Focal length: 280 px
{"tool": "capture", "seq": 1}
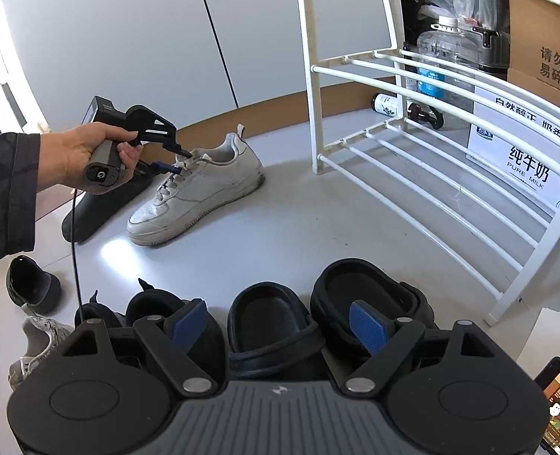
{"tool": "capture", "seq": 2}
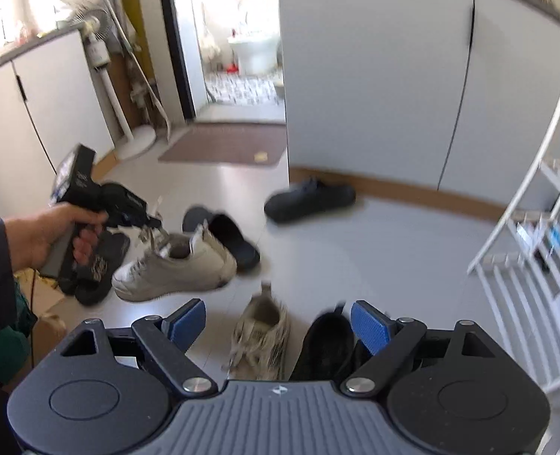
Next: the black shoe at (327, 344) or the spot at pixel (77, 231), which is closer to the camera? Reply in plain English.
The spot at pixel (77, 231), it seems.
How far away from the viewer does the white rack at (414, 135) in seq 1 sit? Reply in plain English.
Depth: 57.7 cm.
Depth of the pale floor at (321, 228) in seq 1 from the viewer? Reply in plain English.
44.2 cm, roughly.
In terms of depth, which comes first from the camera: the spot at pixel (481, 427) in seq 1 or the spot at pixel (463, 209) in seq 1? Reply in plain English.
The spot at pixel (481, 427) in seq 1 is in front.
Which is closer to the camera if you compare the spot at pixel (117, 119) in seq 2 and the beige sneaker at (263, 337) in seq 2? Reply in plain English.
The beige sneaker at (263, 337) in seq 2, by the look of it.
